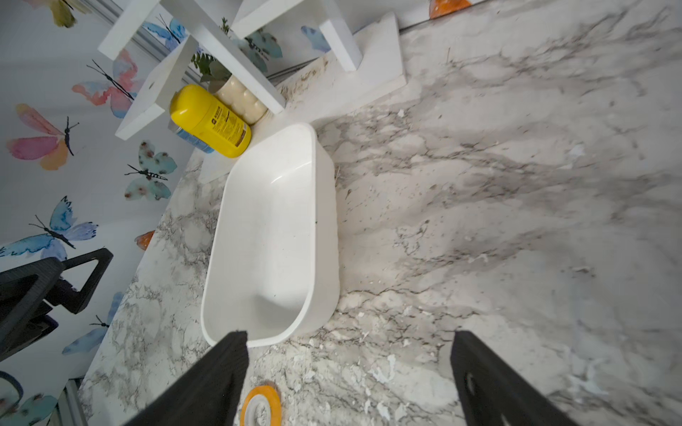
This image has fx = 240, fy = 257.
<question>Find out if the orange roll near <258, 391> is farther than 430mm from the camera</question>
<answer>No.</answer>
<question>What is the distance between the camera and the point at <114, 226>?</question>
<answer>It's roughly 570mm from the lens.</answer>
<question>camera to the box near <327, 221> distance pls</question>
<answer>About 251mm.</answer>
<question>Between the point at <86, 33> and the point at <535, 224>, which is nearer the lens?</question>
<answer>The point at <535, 224> is closer to the camera.</answer>
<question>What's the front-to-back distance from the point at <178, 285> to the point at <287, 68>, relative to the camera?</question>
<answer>That's about 100mm.</answer>
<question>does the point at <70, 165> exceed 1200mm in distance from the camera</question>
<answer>No.</answer>
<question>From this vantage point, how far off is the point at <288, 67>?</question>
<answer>Its depth is about 535mm.</answer>
